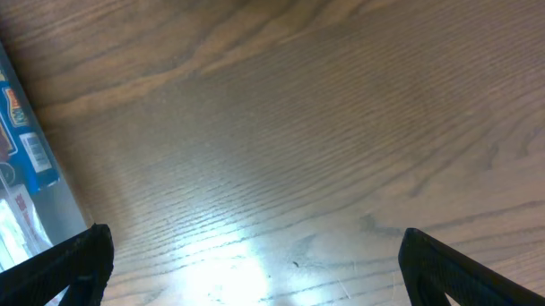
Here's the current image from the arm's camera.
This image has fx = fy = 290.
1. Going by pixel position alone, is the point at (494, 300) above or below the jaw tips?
Below
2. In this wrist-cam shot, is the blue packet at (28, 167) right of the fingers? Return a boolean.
False
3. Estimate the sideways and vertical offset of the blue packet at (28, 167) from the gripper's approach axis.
19.0 centimetres to the left and 4.7 centimetres down
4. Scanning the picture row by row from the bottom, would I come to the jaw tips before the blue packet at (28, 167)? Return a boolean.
True
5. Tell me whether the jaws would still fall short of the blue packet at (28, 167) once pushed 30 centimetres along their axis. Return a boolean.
False
